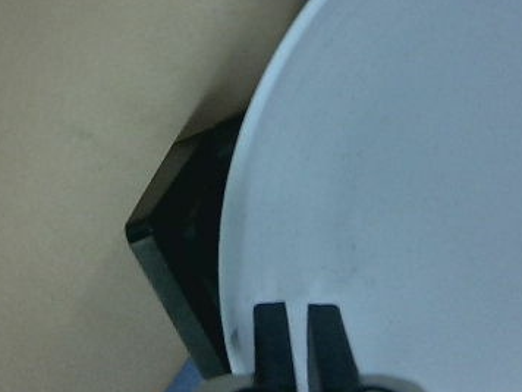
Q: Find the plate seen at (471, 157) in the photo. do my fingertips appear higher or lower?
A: lower
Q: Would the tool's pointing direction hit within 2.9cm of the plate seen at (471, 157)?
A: no
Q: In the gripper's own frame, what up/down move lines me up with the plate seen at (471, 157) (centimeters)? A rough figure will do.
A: up by 4cm
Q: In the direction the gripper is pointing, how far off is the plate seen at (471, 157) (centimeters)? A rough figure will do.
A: 4cm
